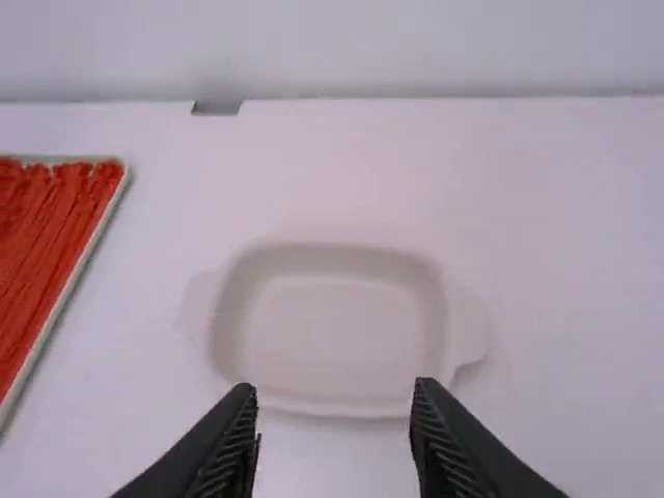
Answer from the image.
est. length of the white dish @ 333,327 (centimetres): 21.5
the white dish @ 333,327 observed depth (centimetres): 34.7
the white dish @ 333,327 est. width (centimetres): 14.1
